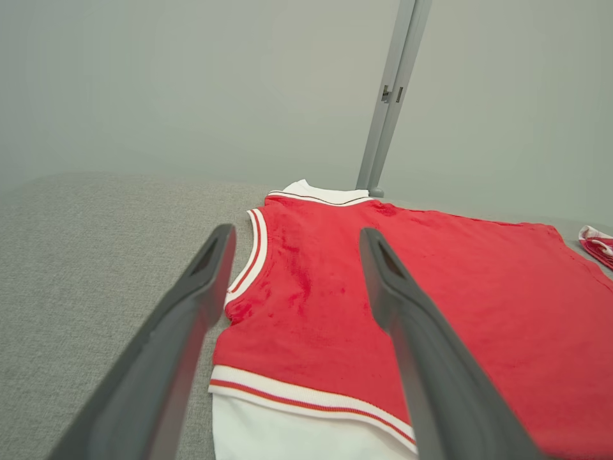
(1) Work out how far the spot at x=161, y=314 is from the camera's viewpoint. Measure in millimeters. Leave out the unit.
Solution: 69
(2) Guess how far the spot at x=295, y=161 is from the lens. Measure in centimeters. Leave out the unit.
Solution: 74.7
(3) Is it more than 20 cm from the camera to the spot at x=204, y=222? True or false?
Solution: True
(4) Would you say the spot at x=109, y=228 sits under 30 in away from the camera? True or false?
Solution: True
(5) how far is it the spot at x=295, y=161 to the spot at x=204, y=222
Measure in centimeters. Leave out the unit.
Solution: 44.5
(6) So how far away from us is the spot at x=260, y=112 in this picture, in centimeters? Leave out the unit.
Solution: 67.7
